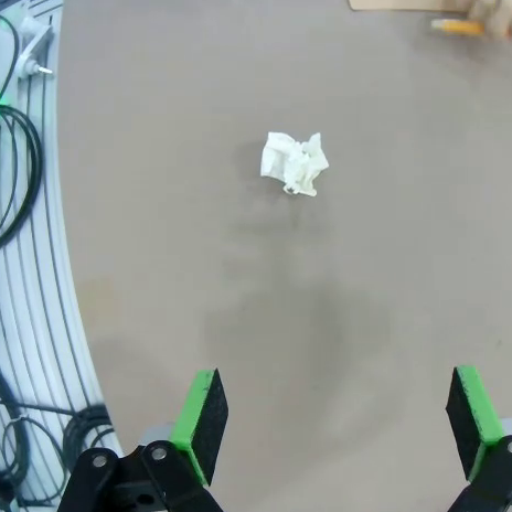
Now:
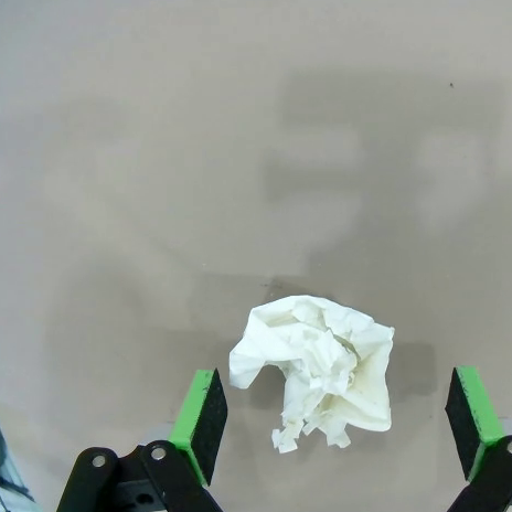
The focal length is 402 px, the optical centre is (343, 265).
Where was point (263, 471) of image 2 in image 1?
[276, 244]
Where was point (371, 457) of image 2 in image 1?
[329, 219]
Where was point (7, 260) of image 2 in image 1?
[115, 171]
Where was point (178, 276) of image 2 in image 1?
[225, 149]
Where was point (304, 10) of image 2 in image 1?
[263, 46]
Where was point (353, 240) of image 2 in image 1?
[297, 120]
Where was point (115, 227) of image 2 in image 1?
[191, 136]
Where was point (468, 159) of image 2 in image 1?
[334, 86]
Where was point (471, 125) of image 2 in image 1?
[332, 74]
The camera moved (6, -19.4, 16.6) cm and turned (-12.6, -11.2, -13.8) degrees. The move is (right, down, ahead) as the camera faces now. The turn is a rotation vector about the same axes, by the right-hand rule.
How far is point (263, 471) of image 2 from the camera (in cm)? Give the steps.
Same point in image 1: (276, 244)
Lens distortion: too large to triangulate
Depth ≈ 16.8 cm
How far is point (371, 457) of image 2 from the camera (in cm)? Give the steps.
Same point in image 1: (329, 219)
Lens distortion: too large to triangulate
Depth ≈ 16.3 cm
